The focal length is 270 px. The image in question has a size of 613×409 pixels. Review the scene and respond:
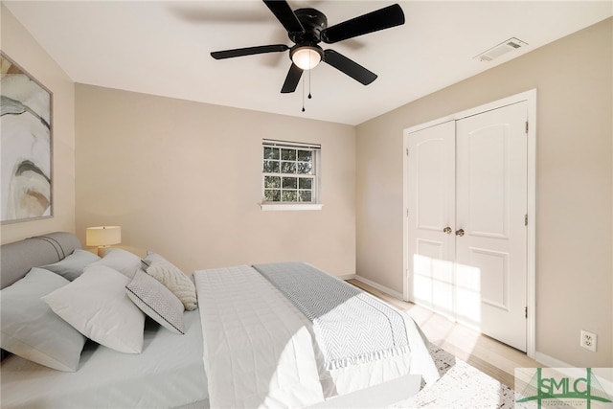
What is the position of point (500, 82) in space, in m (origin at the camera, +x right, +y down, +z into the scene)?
(1.81, -1.13, 2.52)

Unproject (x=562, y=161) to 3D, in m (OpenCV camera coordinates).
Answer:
(2.00, -0.34, 2.12)

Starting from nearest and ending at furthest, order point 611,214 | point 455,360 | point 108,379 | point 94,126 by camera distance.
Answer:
point 108,379
point 611,214
point 455,360
point 94,126

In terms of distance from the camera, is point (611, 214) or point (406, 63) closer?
point (611, 214)

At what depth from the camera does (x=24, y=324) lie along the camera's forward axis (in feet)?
3.66

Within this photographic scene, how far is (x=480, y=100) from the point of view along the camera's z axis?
269 cm

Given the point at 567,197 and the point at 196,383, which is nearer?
the point at 196,383

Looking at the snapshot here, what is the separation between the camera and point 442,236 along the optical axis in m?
3.08

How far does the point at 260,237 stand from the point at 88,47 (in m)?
2.62

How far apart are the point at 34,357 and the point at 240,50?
193 cm

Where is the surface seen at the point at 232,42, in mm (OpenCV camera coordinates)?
(-597, -1302, 2174)

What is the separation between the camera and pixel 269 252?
12.7ft

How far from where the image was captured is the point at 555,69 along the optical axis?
215cm

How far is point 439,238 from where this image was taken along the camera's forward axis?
3.11 metres

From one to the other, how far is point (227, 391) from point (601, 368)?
256 cm

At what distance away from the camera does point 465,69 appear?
102 inches

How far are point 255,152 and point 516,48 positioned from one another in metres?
2.95

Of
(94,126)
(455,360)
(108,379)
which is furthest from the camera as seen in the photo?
(94,126)

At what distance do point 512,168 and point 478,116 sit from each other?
634mm

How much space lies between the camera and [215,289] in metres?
2.04

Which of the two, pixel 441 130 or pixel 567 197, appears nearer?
pixel 567 197

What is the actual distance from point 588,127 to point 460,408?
217cm

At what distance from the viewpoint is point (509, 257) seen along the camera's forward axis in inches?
96.6
